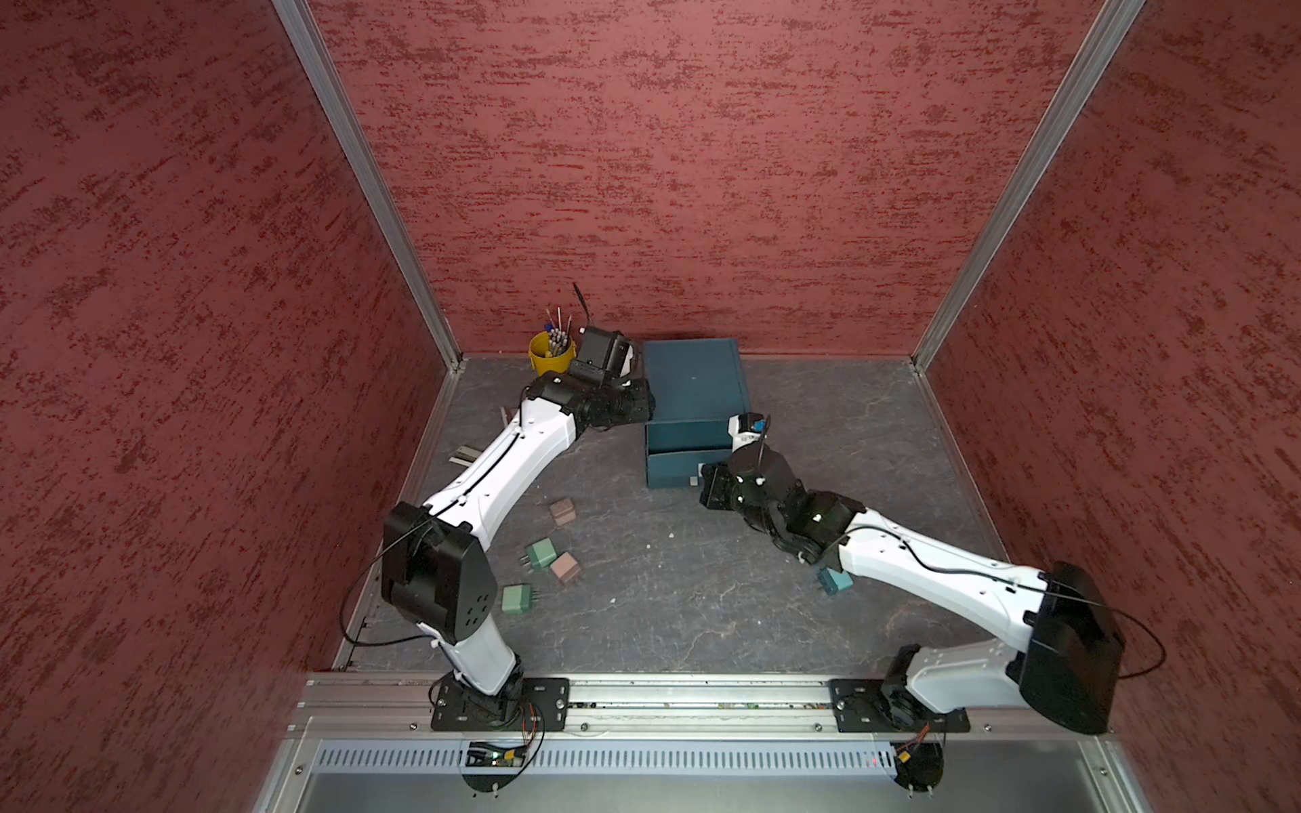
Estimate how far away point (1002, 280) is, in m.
0.988
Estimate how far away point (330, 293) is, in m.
0.819
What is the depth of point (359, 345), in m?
0.892
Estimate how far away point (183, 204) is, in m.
0.570
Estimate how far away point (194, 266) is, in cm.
58.1
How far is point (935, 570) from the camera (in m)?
0.482
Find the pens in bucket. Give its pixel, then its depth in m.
(557, 326), 1.122 m
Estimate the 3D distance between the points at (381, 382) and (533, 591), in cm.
50.7
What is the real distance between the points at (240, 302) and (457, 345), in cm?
60.2
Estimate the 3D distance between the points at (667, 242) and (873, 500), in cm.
67.4
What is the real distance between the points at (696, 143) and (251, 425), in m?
0.809
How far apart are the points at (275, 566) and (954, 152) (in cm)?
129.3
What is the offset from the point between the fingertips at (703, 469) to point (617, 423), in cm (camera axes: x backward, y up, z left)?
4.0, 7.6, 13.7
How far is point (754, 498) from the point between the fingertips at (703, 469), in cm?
20.6
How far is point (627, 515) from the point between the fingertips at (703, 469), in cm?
24.0
